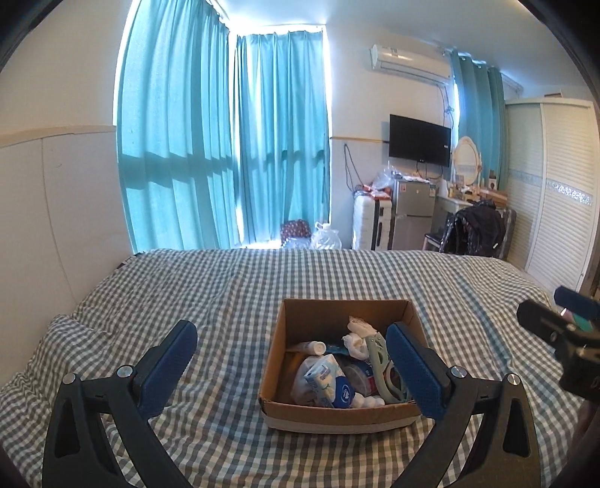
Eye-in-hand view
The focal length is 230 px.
How much greater is the camera distance to the surface at (320, 70) than to the surface at (119, 115), in m?
=> The additional distance from the camera to the surface at (320, 70), beyond the surface at (119, 115), is 1.176 m.
How much greater is the camera distance to the surface at (448, 251) than to the surface at (350, 310), in m?
=> The additional distance from the camera to the surface at (448, 251), beyond the surface at (350, 310), is 0.852 m.
How much greater is the camera distance to the surface at (343, 89) than to the surface at (318, 311), in m?
=> The additional distance from the camera to the surface at (343, 89), beyond the surface at (318, 311), is 1.392 m.
Depth to the surface at (248, 291), please. Measure in m.
=> The distance from the camera to the surface at (248, 291) is 0.550 m.
